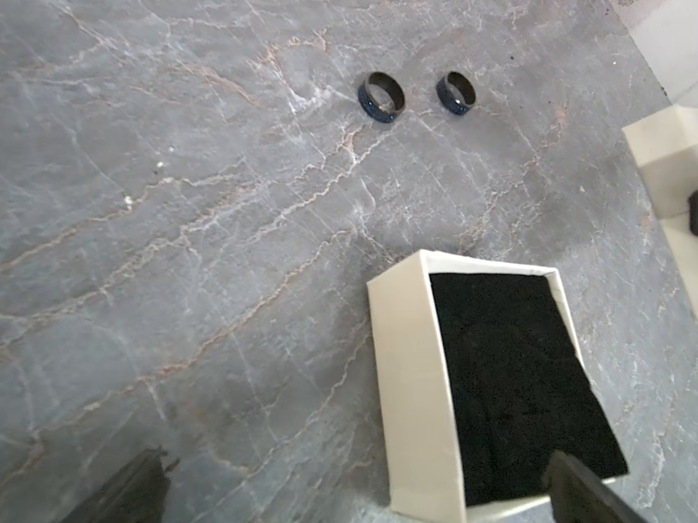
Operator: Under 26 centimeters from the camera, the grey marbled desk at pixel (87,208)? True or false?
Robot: True
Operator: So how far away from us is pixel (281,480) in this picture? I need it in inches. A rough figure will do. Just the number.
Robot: 4
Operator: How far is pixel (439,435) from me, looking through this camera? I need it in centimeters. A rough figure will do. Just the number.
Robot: 11
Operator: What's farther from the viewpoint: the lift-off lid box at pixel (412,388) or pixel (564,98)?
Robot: pixel (564,98)
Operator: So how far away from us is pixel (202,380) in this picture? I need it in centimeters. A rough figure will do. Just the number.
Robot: 11
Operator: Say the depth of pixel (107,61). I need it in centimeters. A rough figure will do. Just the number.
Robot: 13
